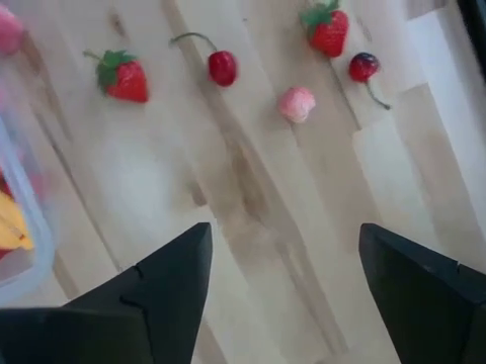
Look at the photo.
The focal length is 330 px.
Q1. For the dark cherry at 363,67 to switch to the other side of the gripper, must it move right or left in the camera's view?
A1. Left

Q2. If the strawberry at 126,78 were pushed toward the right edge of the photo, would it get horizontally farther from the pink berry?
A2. No

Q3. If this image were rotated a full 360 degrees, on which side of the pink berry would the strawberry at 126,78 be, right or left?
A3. Left

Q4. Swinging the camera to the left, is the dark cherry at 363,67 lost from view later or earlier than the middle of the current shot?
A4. Earlier

